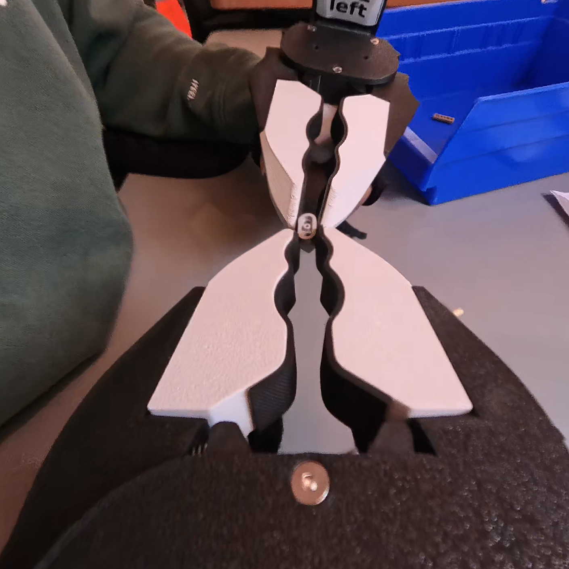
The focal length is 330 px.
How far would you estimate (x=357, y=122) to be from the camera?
0.163 metres

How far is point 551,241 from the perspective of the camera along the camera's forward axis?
0.806 ft

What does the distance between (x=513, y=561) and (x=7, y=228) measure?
0.224 meters

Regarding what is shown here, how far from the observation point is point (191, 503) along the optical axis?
0.171 ft

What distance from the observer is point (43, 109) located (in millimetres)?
194

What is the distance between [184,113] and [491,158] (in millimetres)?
285

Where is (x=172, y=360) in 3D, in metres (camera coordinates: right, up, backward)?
(-0.024, -0.016, -0.078)

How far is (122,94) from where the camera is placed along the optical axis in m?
0.322

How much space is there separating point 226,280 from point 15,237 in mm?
147

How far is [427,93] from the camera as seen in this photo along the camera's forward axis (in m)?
0.384

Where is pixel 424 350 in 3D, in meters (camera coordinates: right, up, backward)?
(0.033, -0.015, -0.075)

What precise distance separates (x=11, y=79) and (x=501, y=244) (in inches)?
13.33

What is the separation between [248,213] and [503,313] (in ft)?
0.708

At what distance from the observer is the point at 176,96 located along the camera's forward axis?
309mm

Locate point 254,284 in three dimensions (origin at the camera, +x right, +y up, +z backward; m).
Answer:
(-0.008, 0.001, -0.097)

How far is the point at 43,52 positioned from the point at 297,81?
147 mm

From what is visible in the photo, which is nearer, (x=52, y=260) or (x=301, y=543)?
(x=301, y=543)

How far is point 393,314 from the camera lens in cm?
8.5

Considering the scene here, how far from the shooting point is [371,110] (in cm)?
16.7
